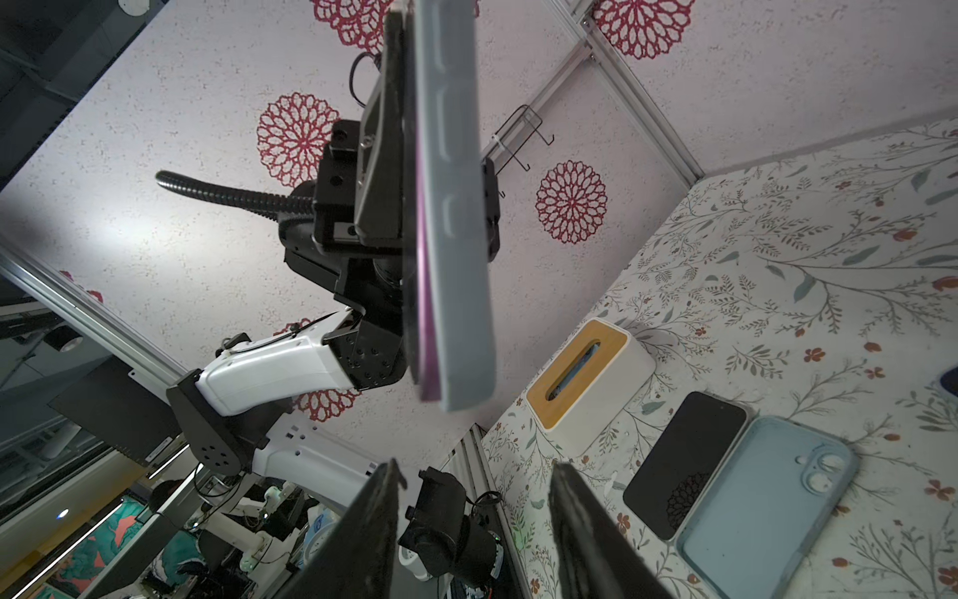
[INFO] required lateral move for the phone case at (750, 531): right
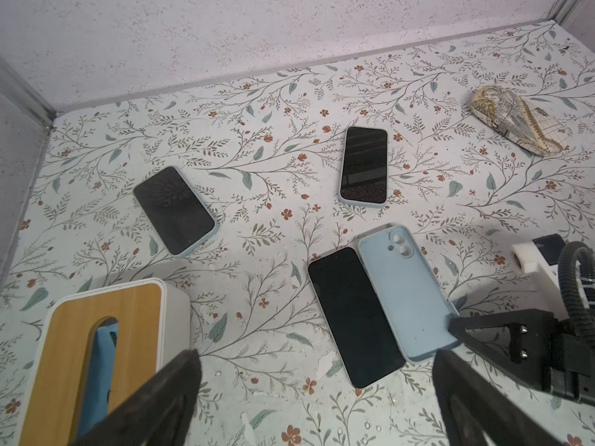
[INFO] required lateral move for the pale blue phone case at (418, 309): right
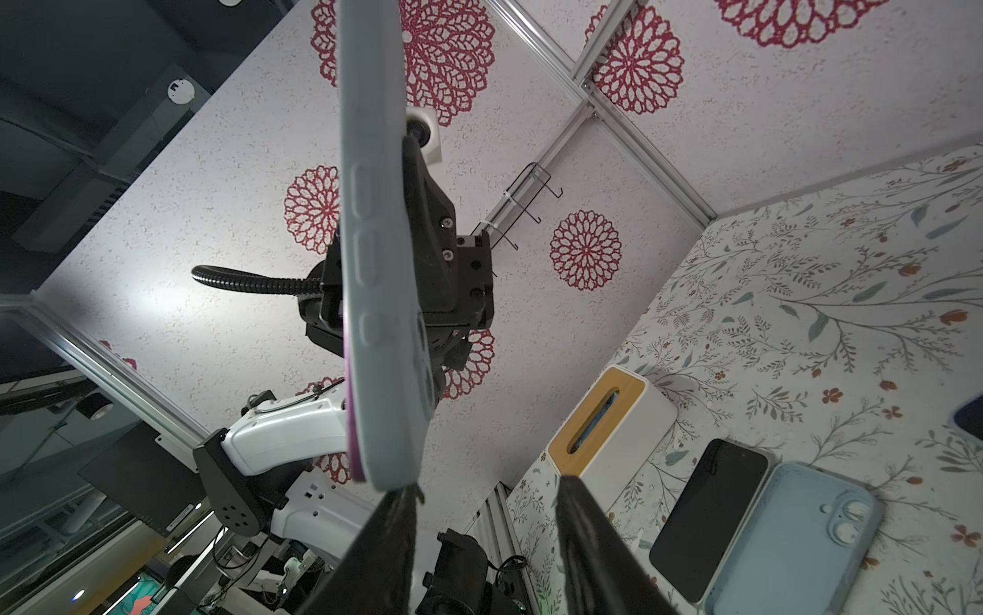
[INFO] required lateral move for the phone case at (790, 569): right
